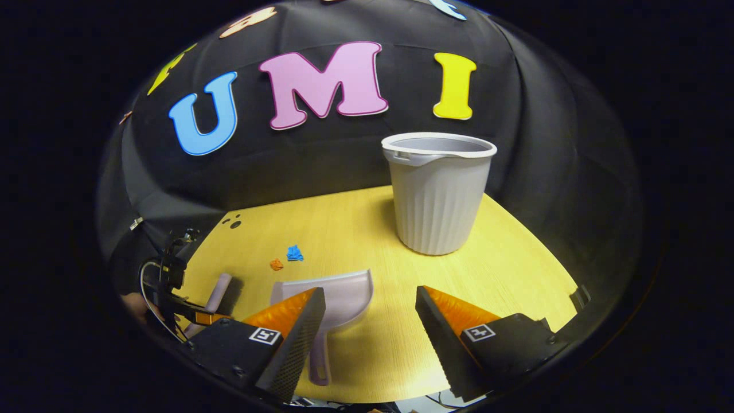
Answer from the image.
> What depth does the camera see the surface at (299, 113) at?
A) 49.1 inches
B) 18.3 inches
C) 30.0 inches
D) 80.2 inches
B
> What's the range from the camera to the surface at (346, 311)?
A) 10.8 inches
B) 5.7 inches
A
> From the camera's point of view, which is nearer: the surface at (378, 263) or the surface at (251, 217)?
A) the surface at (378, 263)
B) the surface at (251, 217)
A
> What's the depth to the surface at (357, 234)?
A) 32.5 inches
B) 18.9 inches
B
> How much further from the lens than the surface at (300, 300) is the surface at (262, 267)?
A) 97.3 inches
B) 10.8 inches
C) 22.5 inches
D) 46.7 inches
B
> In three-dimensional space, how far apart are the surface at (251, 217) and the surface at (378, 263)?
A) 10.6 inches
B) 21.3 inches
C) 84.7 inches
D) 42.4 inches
B
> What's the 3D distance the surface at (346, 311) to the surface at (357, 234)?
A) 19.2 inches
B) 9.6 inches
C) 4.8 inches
B
